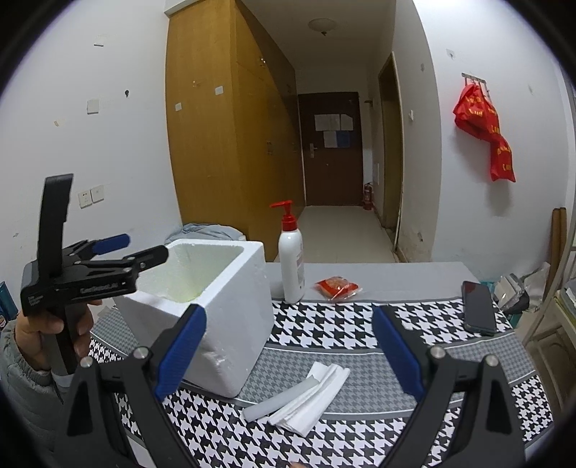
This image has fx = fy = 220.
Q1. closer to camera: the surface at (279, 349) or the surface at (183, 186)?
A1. the surface at (279, 349)

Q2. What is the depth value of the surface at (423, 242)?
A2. 1.36m

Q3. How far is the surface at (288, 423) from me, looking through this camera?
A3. 0.20m

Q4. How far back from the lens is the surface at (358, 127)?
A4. 3.21m

